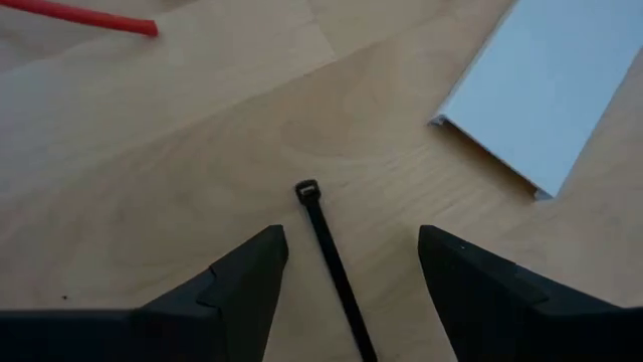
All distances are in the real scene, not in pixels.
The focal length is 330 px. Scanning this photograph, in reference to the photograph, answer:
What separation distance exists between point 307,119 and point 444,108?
0.051 metres

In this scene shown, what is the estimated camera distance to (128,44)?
112 mm

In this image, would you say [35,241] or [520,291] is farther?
[35,241]

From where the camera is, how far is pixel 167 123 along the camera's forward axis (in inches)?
4.35

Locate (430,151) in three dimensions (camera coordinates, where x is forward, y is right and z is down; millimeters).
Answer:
(121, 40, -12)

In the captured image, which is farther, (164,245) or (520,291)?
(164,245)

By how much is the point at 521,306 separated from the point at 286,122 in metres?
0.087

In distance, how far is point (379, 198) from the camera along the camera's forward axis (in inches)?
4.58

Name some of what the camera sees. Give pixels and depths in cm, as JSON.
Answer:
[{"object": "ziptie", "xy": [332, 263], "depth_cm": 11.1}]

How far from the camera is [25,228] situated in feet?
0.330

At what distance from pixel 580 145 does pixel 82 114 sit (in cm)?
18.3

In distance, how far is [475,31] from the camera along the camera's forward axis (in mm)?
131

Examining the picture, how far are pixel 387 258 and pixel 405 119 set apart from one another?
52mm

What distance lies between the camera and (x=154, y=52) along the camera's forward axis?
11.3 cm

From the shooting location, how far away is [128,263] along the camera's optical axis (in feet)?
0.338

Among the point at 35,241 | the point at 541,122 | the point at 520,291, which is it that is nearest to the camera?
the point at 520,291

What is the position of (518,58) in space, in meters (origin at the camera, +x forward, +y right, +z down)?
(0.130, 0.079, -0.050)

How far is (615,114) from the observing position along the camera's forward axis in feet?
0.439
